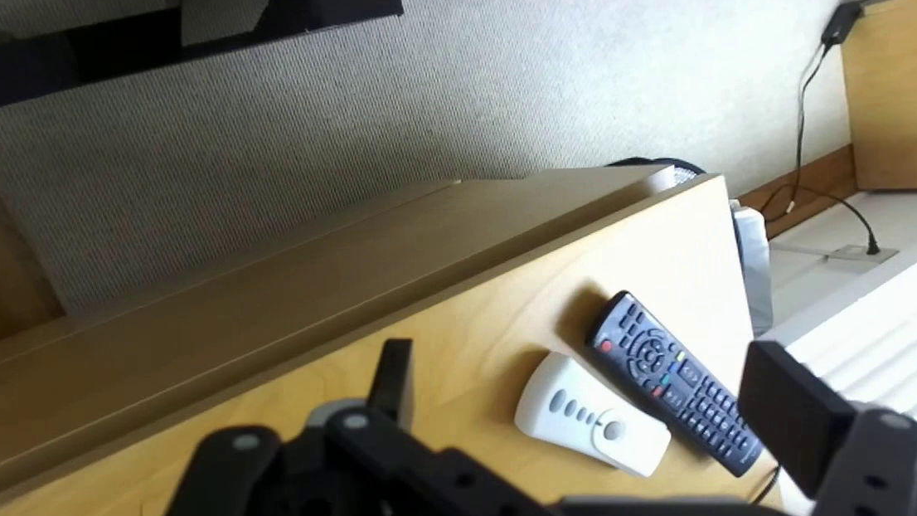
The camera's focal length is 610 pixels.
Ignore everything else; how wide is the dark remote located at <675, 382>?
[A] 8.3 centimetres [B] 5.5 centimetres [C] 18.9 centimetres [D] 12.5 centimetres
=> [B] 5.5 centimetres
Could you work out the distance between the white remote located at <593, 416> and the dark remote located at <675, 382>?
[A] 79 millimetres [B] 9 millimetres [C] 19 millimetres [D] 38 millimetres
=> [A] 79 millimetres
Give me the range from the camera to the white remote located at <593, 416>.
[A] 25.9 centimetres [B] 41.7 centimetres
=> [B] 41.7 centimetres
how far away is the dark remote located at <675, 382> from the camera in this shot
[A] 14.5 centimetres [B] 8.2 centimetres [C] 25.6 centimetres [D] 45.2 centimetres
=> [D] 45.2 centimetres
